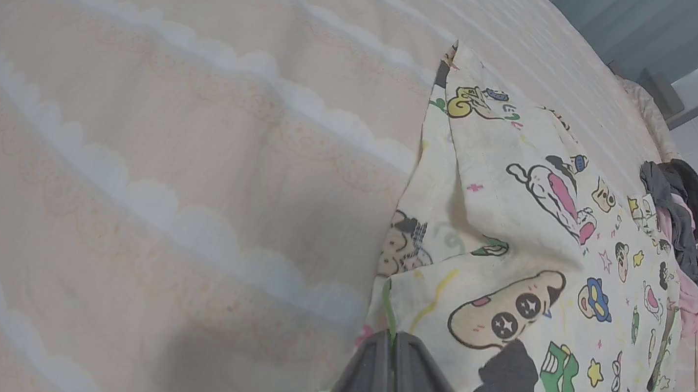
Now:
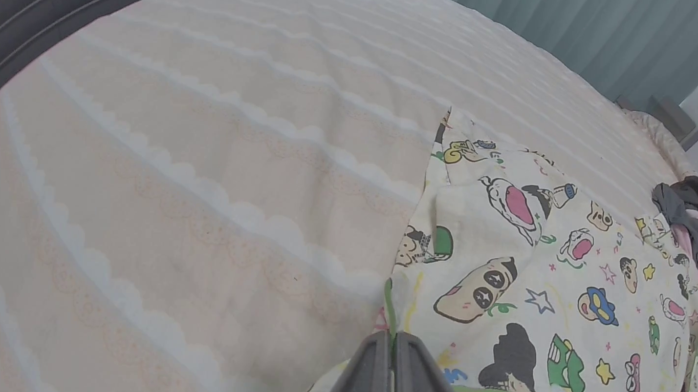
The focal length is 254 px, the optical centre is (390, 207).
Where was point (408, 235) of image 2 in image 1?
[397, 226]
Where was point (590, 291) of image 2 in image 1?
[590, 282]
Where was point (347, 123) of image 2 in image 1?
[314, 49]
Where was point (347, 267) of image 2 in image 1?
[308, 282]
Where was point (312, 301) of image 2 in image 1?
[257, 339]
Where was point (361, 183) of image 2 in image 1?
[330, 141]
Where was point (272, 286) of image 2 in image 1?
[197, 320]
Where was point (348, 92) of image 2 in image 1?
[319, 7]
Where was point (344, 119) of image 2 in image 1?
[310, 43]
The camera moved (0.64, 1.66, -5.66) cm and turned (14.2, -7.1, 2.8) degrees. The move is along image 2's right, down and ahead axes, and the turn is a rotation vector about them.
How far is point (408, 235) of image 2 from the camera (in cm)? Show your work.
Match in image 1: (397, 226)
Lens distortion: small
Without the rotation = (397, 226) rotated by (-14.2, 7.1, -2.8) degrees = (433, 291)
Shift in y = 291 - 235 = 56 px
Pixels from centre = 291 - 207 = 84 px
Depth = (focal length · move down - pixels from centre · move ahead) / shift = (254 · 1.66 - 84 · (-5.66)) / 56 = (421.64 - (-475.44)) / 56 = 897.08 / 56 = 16.0 cm
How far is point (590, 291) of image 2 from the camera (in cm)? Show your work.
Match in image 1: (590, 282)
Lens distortion: too large to triangulate
Depth ≈ 18.2 cm
